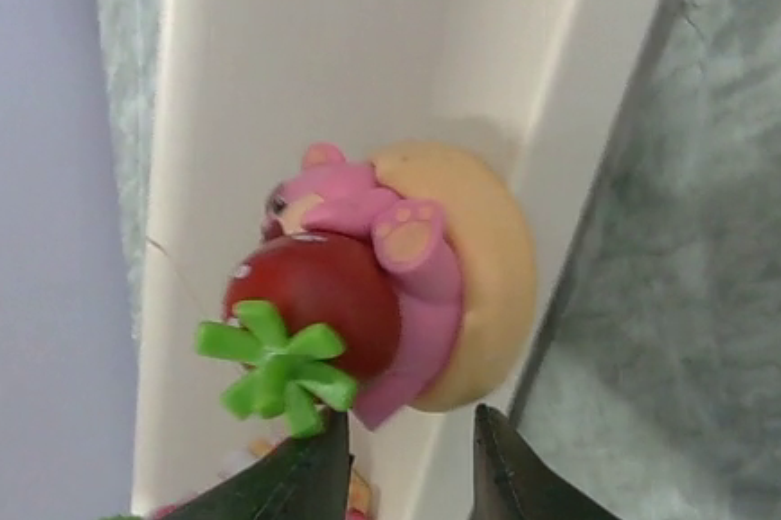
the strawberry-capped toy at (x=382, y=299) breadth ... 58 millimetres.
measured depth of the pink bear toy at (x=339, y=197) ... 132 millimetres.
